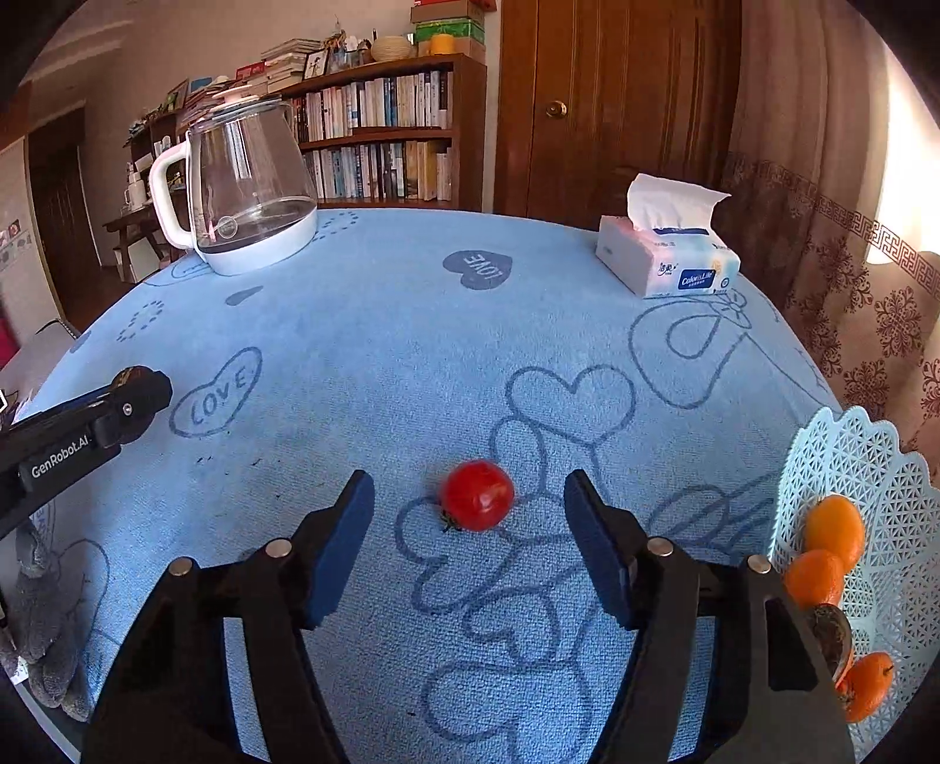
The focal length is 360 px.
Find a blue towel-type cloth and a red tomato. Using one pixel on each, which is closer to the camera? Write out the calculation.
Blue towel-type cloth: at (416, 343), depth ≈ 22.7 cm
Red tomato: at (477, 494), depth ≈ 13.2 cm
Compare the depths: 13.2 < 22.7
Answer: red tomato
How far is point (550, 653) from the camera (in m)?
0.103
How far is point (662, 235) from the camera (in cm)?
26.7
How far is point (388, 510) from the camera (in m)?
0.148
